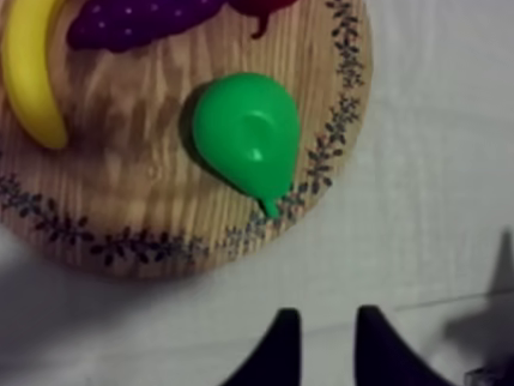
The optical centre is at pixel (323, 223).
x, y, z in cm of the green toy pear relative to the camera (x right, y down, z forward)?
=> (-4.7, -5.6, 26.7)
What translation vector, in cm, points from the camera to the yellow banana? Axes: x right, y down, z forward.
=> (-17.5, -9.1, 22.7)
